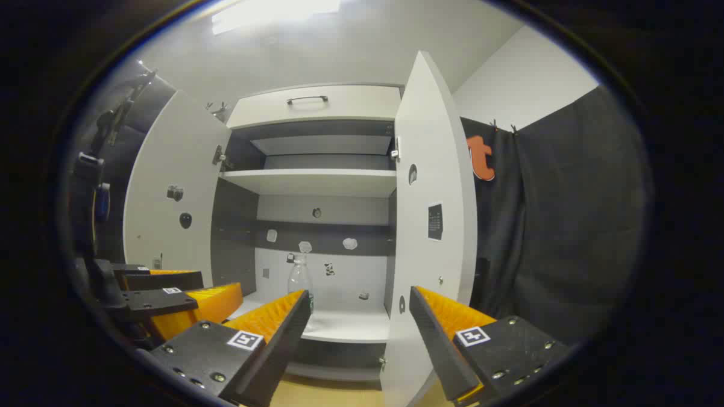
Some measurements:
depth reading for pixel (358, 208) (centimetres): 75.2
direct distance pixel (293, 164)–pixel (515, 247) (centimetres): 119.2
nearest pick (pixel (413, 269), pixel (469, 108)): pixel (413, 269)
